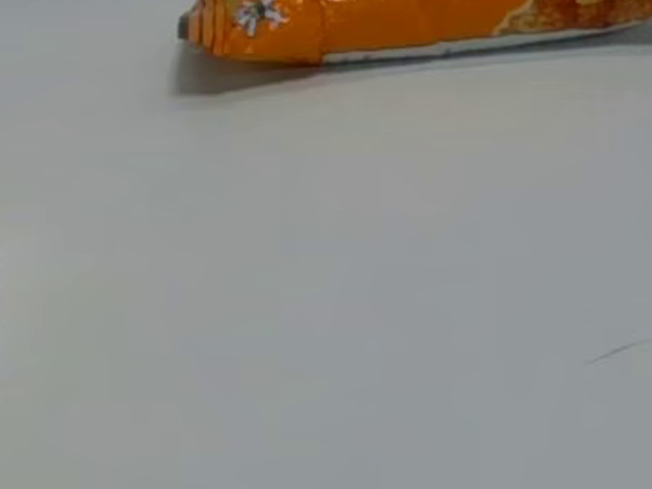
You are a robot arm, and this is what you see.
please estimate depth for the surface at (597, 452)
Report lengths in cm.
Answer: I'd say 25.7 cm.
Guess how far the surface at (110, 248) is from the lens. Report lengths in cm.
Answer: I'd say 34.7 cm.
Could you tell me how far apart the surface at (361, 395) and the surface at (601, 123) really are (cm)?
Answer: Estimated: 17.8 cm.
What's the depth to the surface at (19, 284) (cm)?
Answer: 33.2 cm from the camera.
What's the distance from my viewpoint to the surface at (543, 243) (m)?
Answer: Close to 0.335 m.
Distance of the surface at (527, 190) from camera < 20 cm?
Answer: no
